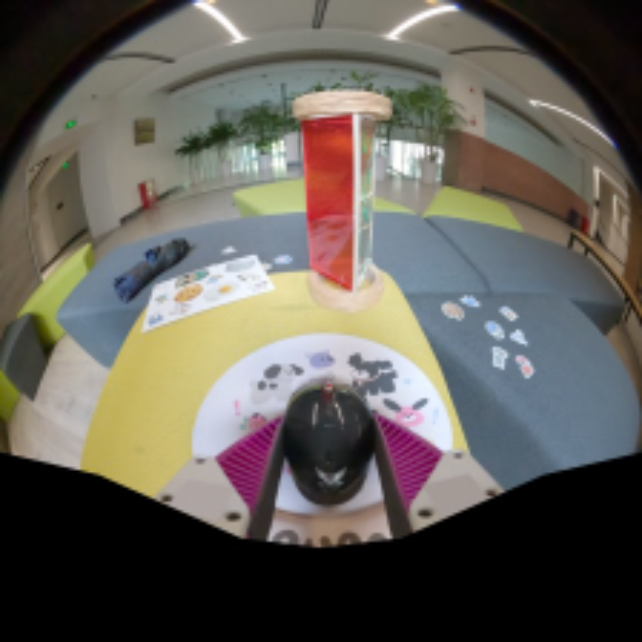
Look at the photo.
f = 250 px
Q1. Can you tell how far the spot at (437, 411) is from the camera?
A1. 20.2 cm.

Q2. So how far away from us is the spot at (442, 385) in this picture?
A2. 23.1 cm.

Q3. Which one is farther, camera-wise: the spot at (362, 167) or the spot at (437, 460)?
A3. The spot at (362, 167).

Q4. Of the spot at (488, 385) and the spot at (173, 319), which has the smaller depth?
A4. The spot at (488, 385).

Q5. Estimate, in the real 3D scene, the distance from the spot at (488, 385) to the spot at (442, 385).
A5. 10.3 cm.

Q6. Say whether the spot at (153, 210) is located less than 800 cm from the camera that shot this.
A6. Yes.

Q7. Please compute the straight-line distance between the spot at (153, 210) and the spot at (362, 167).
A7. 491.9 cm.

